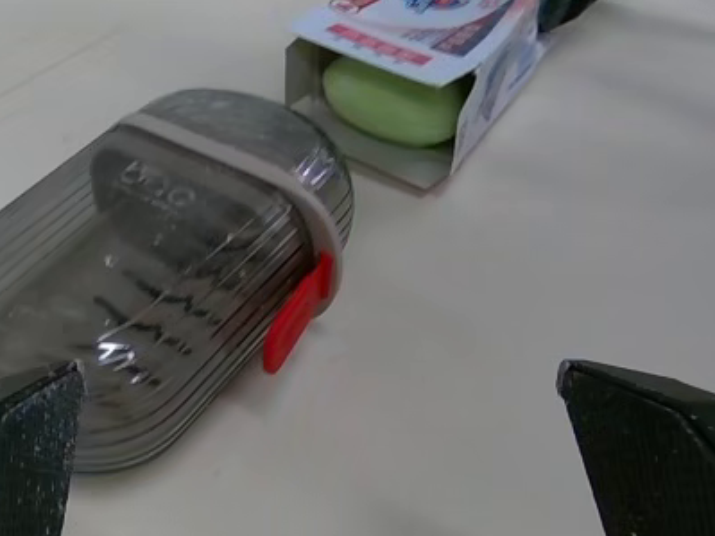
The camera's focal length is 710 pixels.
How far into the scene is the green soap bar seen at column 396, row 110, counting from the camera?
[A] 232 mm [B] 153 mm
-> A
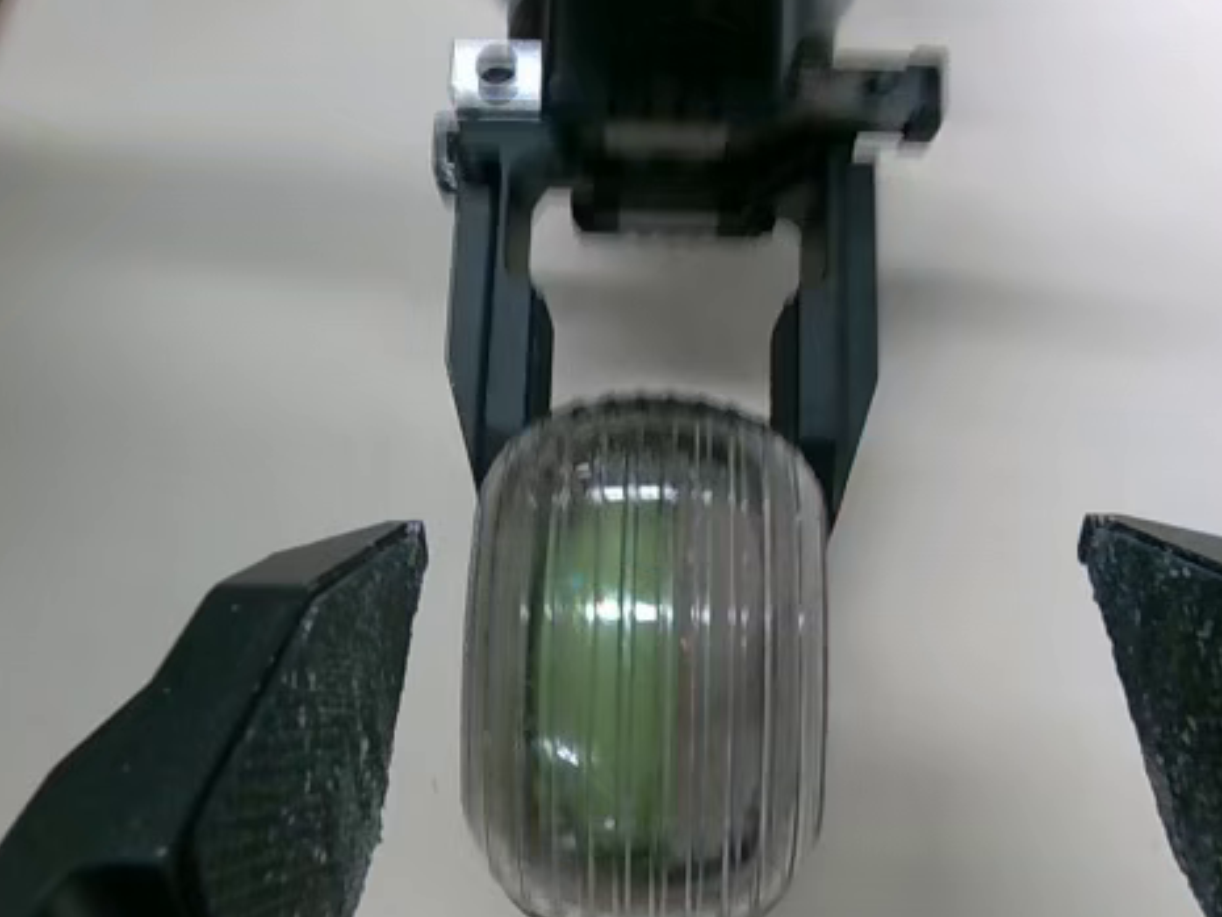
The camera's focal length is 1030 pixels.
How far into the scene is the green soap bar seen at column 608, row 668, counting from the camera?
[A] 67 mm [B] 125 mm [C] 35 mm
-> B
